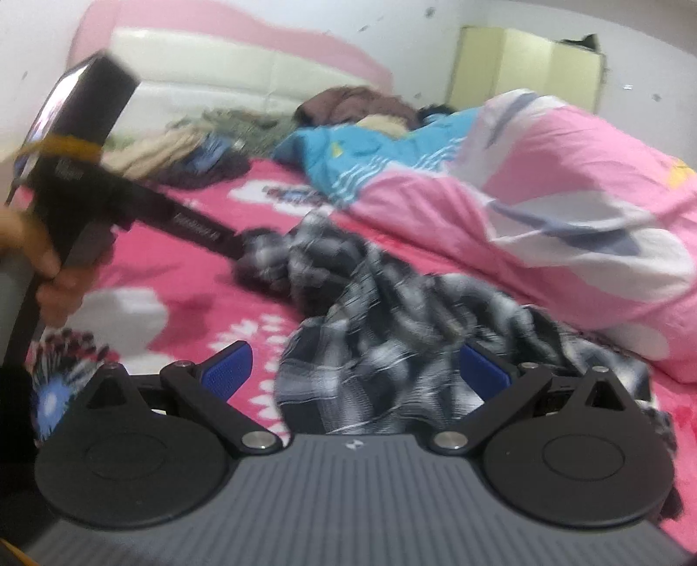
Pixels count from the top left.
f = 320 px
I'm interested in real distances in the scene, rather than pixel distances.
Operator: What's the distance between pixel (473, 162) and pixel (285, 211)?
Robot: 36.4 cm
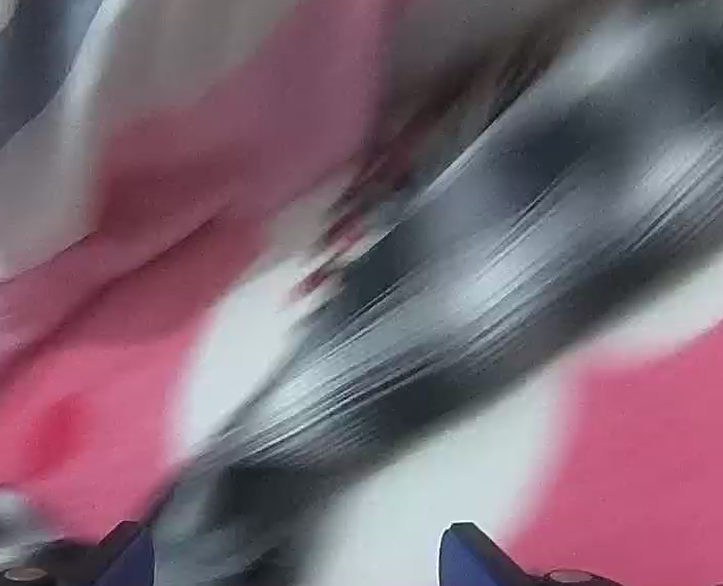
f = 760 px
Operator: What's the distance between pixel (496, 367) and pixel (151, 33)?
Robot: 14.5 cm
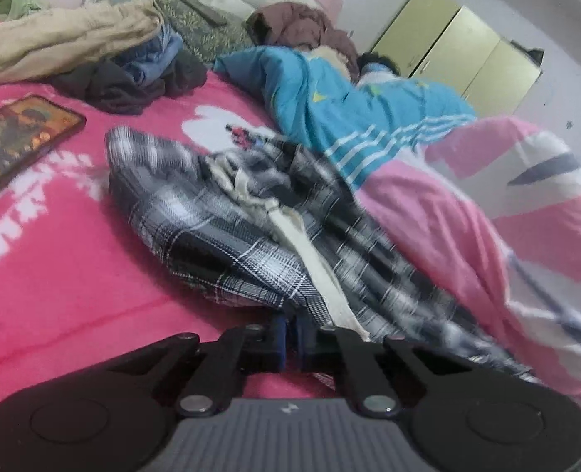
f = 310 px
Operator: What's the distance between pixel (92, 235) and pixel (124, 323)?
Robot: 6.1 cm
